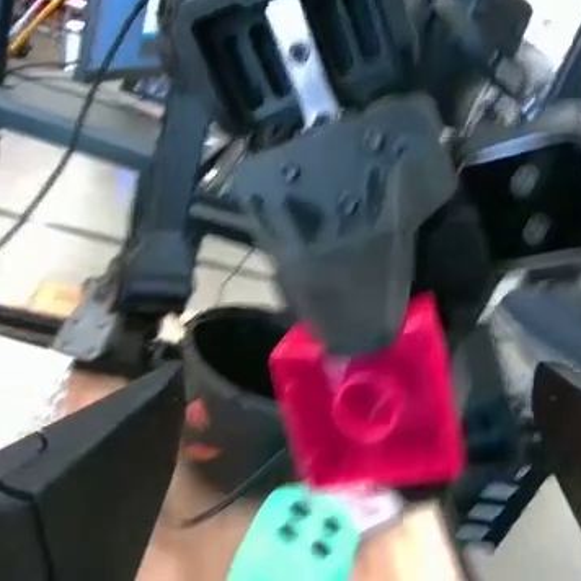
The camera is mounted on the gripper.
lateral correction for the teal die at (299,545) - Left
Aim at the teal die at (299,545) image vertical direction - Down
